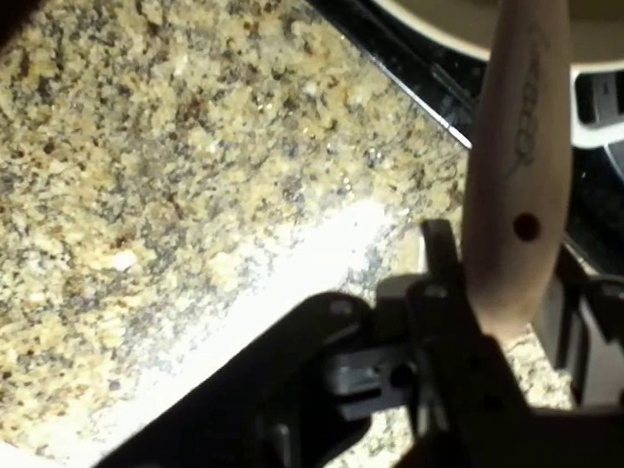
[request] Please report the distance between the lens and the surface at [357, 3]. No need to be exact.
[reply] It's 32 centimeters away.
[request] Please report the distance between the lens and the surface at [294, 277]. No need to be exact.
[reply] It's 46 centimeters away.
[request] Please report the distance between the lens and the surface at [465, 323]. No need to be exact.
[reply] It's 11 centimeters away.
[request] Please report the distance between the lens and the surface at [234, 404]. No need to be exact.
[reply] It's 10 centimeters away.
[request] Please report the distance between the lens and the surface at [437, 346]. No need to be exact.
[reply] It's 10 centimeters away.
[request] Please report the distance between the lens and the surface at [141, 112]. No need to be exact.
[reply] It's 41 centimeters away.
